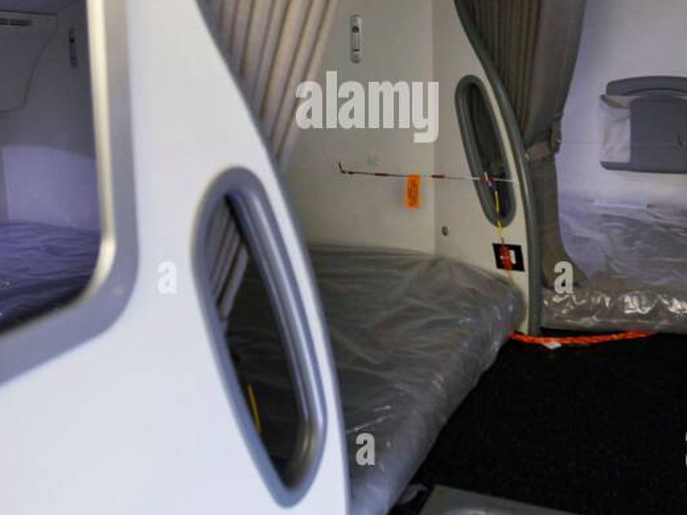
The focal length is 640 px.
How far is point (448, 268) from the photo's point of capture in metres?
3.57

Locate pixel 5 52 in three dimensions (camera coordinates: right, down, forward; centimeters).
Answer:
(-223, -140, 420)

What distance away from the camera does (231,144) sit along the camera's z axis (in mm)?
1231

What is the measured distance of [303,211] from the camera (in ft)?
13.9

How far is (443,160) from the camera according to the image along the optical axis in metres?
3.63

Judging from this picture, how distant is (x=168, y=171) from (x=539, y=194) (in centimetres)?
273

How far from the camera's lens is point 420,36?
11.5 feet

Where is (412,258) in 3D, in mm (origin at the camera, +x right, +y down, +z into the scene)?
(420, -31, 3788)

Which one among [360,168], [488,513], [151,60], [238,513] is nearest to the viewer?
[151,60]

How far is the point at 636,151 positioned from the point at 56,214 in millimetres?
4294

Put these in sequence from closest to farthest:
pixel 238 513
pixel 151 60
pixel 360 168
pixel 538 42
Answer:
pixel 151 60, pixel 238 513, pixel 538 42, pixel 360 168

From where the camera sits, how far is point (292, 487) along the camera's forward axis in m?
1.47

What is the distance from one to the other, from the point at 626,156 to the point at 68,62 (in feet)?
13.4

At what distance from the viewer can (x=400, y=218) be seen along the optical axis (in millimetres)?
3864

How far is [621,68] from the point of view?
14.9 ft

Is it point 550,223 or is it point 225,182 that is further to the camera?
point 550,223

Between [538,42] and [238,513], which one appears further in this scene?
[538,42]

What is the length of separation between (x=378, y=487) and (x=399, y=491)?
6.9 inches

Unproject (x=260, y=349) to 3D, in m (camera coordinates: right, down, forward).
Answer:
(-0.34, 0.36, 2.86)

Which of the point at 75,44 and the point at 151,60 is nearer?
the point at 151,60

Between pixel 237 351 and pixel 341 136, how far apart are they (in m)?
1.68

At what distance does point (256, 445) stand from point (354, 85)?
289 centimetres

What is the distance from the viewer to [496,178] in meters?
3.48
